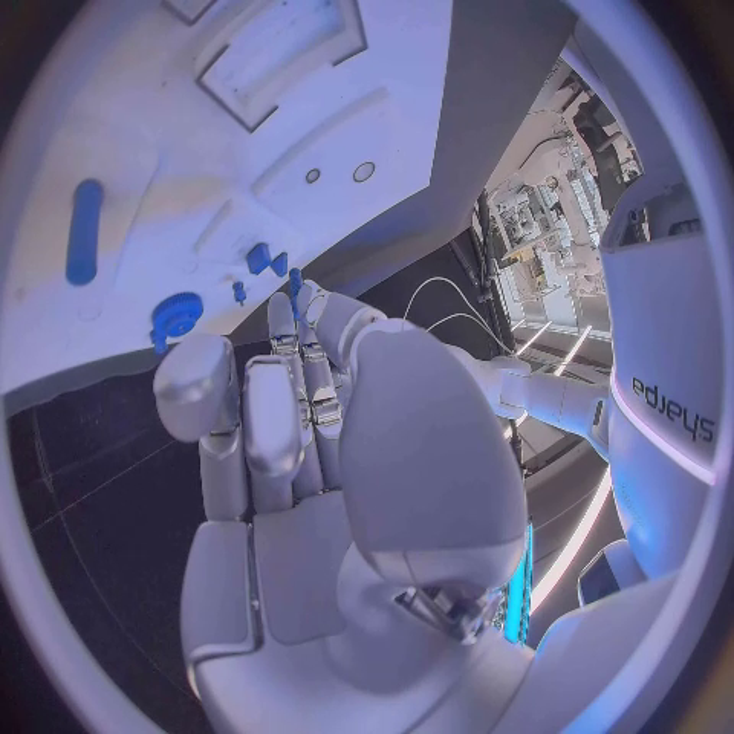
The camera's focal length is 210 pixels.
How long would a straight line from point (259, 308) to point (182, 328) be in mm? Answer: I get 164 mm.
Is the separation between point (219, 176) and the camera under 50 mm? Write 1 for yes and 0 for no. Answer: 0
Quick one: depth of point (302, 167) in mm? Answer: That's 123 mm.
